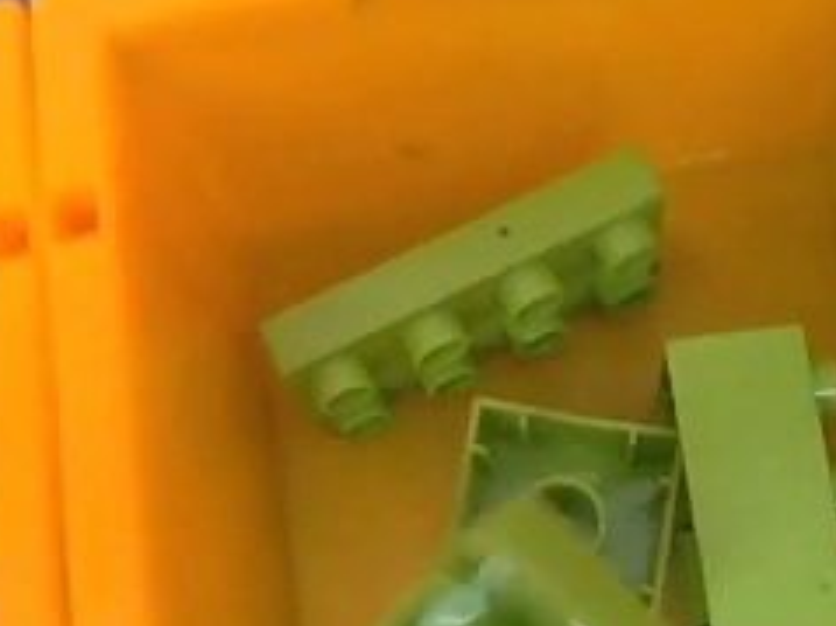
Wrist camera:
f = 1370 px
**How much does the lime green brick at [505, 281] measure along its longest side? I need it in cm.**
approx. 6.1 cm

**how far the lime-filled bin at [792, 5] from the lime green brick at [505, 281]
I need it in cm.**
approx. 5.5 cm

